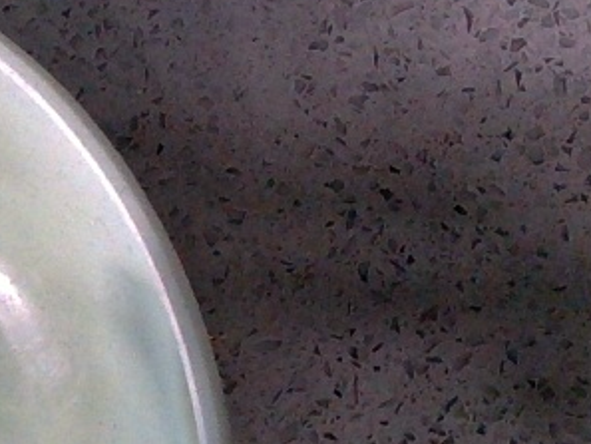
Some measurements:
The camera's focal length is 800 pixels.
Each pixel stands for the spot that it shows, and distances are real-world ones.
Operator: How far is point (x=122, y=152) from point (x=357, y=405)? Reply in plain English.
Robot: ~59 mm
Operator: Does point (x=122, y=152) fall at a range of less than 300 mm from the camera? Write 1 for yes and 0 for no.
Robot: 1
Operator: What distance is point (x=464, y=68) from the camera at? Reply in plain English.
Robot: Point (x=464, y=68) sits about 137 mm away.
Operator: How far back from the lens is point (x=265, y=375)? Reply in plain English.
Robot: Point (x=265, y=375) sits about 134 mm away.
Operator: Camera distance of point (x=357, y=405)? Reply in plain English.
Robot: Estimated at 133 mm.
